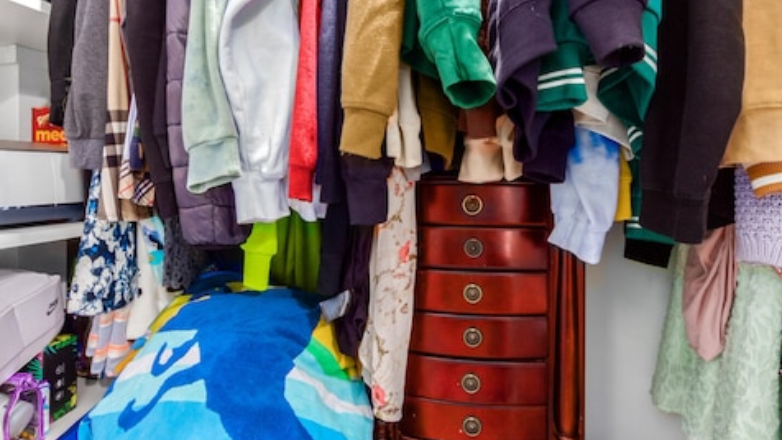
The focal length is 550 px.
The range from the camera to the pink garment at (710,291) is 109 centimeters.
